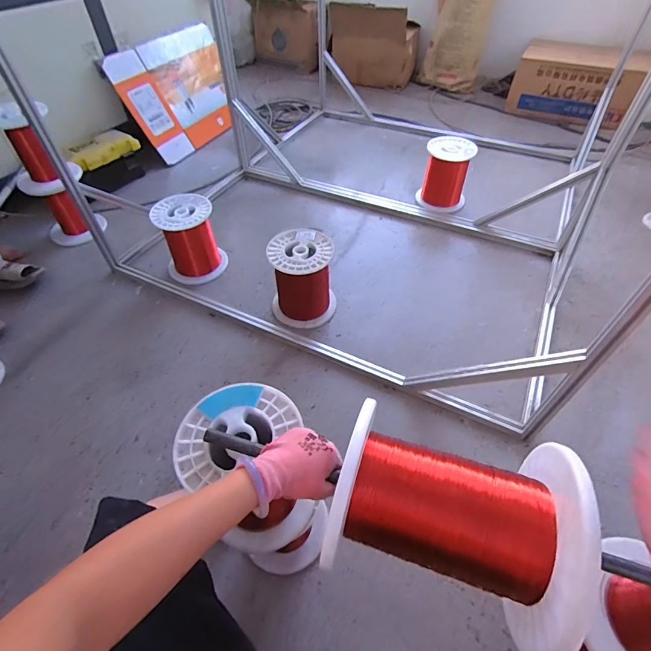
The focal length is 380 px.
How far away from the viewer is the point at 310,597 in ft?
2.472

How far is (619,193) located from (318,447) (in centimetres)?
209.5

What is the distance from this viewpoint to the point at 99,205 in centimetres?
166.0

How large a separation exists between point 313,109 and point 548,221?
1482 mm

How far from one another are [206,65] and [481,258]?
5.838ft

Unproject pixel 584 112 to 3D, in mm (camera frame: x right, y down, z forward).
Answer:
(1440, -1185, 2121)

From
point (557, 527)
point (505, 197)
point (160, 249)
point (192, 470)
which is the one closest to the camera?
point (557, 527)

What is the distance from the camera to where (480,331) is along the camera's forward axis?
3.962 feet

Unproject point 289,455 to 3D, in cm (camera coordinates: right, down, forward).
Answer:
(-4.2, 15.1, 44.4)

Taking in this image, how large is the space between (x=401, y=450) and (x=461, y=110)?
2443 mm

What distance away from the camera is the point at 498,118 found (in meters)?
2.283

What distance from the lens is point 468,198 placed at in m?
1.637

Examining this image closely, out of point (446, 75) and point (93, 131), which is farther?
point (446, 75)

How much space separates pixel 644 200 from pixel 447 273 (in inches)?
46.72

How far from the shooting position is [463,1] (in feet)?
7.017

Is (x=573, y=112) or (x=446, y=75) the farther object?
(x=446, y=75)

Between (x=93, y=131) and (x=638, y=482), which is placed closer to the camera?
(x=638, y=482)

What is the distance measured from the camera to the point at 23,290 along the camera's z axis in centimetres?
130.2

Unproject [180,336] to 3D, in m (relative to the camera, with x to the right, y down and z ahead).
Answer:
(-0.448, 0.033, 1.174)

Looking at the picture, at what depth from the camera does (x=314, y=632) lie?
0.720 metres

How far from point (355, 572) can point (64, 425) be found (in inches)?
32.64

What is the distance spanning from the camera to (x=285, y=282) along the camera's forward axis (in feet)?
3.746

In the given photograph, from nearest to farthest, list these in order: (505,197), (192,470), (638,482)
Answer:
(638,482)
(192,470)
(505,197)
